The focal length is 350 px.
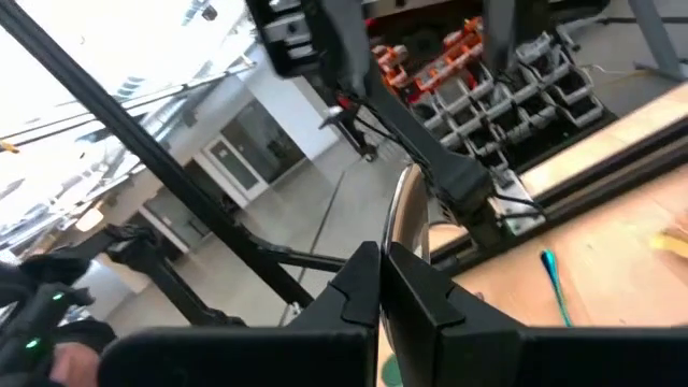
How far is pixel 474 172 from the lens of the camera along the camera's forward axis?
0.522 m

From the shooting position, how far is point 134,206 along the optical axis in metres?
4.822

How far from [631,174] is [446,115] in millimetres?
1677

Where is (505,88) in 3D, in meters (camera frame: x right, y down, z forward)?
(0.915, -0.614, 1.976)

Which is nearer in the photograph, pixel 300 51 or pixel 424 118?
pixel 300 51

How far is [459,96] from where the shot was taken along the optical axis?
205.6 centimetres

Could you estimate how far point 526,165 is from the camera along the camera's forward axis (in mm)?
2054

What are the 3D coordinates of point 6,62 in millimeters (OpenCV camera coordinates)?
(-2886, -1137, 2946)

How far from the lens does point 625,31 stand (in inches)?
107.70

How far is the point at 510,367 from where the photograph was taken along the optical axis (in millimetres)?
38

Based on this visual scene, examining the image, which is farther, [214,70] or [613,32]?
[214,70]

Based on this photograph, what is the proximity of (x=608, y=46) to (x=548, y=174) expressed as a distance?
295.2cm

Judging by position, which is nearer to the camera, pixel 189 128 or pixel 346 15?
pixel 346 15

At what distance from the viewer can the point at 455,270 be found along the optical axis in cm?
58.6

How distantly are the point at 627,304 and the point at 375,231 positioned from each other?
2553mm

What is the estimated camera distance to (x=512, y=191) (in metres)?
0.624

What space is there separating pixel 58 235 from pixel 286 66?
536.1 centimetres

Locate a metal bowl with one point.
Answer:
[409, 209]
